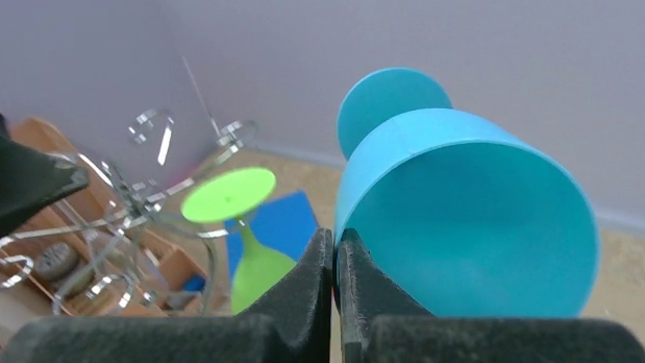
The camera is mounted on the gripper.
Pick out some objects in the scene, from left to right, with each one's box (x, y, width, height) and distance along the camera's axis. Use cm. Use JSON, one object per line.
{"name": "green plastic wine glass", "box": [181, 167, 114, 147], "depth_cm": 34.7}
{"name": "blue square object", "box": [225, 191, 93, 88], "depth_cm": 79.3}

